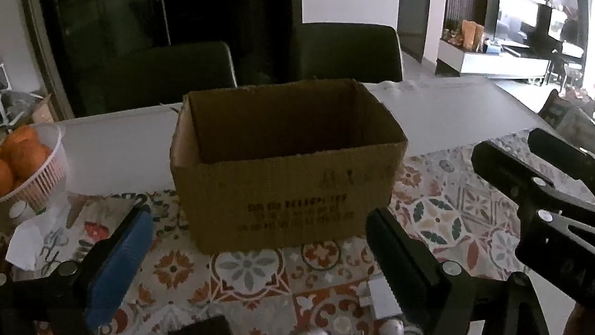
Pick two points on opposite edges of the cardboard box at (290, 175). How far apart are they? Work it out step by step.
Physical span ~ 20.0 cm
Edges: (282, 84), (297, 244)
Apparent span = sqrt((297 - 282)**2 + (244 - 84)**2) = 161 px
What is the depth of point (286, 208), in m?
0.276
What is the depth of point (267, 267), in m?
0.308
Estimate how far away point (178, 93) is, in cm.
70.0
